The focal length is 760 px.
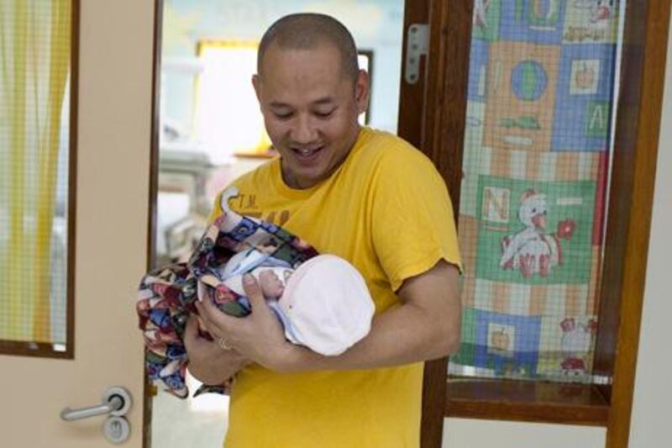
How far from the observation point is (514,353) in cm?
146

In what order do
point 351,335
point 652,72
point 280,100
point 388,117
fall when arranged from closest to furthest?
point 351,335
point 280,100
point 652,72
point 388,117

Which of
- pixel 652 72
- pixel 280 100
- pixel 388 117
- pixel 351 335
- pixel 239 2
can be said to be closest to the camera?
pixel 351 335

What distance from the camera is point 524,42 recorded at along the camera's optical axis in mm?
1365

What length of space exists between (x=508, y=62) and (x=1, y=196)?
39.3 inches

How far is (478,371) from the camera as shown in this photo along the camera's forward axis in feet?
4.81

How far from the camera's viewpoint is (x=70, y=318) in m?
1.48

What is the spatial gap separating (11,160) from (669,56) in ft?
4.01

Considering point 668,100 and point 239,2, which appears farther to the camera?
point 239,2

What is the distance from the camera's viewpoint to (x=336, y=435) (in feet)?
3.27

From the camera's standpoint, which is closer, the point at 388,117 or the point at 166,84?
the point at 388,117

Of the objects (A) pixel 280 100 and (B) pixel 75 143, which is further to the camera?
(B) pixel 75 143

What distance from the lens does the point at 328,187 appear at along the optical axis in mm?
1008

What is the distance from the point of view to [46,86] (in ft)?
4.74

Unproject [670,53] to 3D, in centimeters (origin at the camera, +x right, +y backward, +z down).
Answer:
(58, -132, -29)

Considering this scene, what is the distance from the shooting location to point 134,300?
1.45 meters

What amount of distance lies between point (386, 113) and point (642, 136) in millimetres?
2074

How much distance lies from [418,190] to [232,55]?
517 centimetres

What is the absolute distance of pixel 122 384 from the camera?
1482 millimetres

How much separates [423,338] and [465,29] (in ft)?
2.24

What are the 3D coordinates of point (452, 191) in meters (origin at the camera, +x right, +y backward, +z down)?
(0.21, -1.37, -0.06)

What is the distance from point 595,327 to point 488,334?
0.20m

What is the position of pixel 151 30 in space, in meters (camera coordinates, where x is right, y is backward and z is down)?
(-0.34, -1.39, -0.35)
